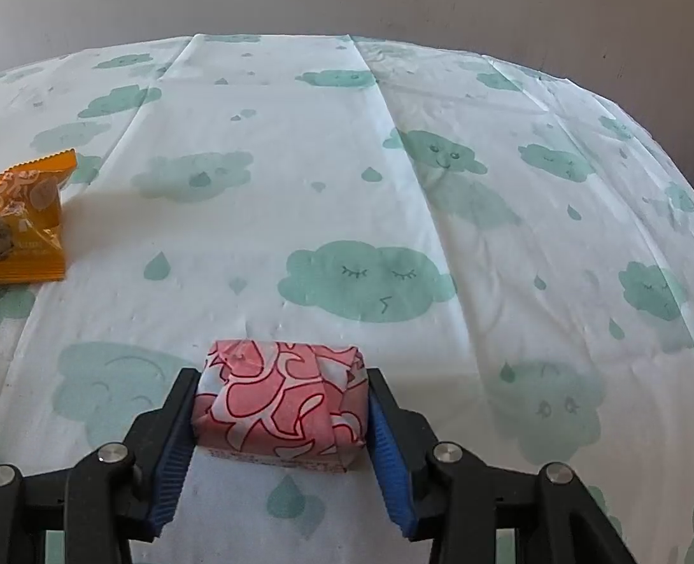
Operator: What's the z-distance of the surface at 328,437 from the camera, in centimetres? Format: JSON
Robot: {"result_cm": 9.4}
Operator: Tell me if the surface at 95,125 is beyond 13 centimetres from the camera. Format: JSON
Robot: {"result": true}
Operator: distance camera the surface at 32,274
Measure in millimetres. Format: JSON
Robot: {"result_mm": 131}
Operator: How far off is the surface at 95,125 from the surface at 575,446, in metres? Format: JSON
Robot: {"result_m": 0.331}
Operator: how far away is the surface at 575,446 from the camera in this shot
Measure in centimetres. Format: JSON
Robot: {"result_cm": 12.4}
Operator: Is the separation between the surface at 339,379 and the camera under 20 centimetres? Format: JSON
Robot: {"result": true}
